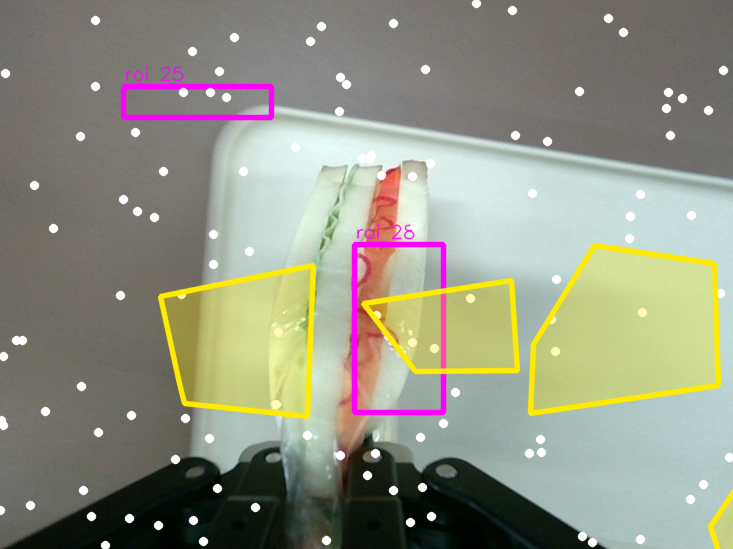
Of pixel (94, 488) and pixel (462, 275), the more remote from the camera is pixel (94, 488).
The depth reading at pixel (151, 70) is ten inches.
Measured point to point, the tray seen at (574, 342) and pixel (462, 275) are three inches apart.
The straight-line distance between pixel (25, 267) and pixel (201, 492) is ten inches.
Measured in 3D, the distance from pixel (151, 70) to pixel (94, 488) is eleven inches.
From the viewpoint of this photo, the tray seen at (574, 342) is eleven inches away.
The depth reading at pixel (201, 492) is four inches.
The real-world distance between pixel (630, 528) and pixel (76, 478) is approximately sixteen inches.
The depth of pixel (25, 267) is eleven inches.
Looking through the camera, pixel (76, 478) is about thirteen inches away.
